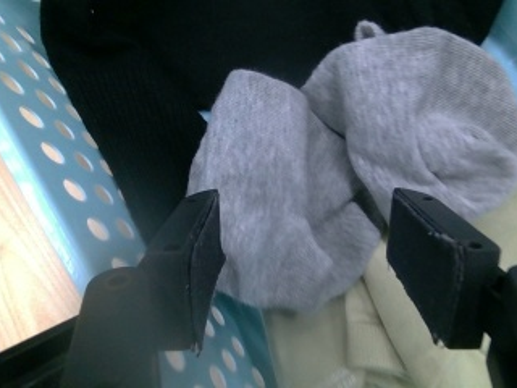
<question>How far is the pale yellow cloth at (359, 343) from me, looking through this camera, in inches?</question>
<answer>Roughly 5.6 in</answer>
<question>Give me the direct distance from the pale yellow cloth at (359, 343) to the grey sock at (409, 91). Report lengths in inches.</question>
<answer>Roughly 3.9 in</answer>
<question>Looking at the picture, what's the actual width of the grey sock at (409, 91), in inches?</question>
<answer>Roughly 2.5 in</answer>
